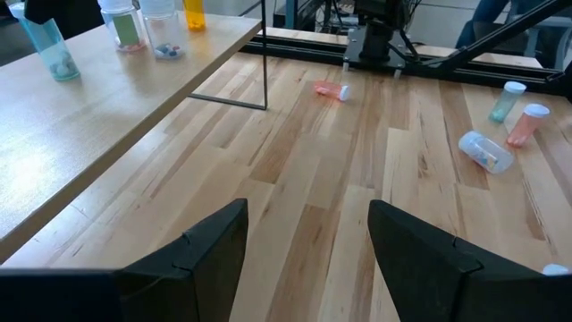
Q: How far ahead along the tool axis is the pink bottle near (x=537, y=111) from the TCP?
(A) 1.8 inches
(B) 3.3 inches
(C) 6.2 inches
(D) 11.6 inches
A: (D)
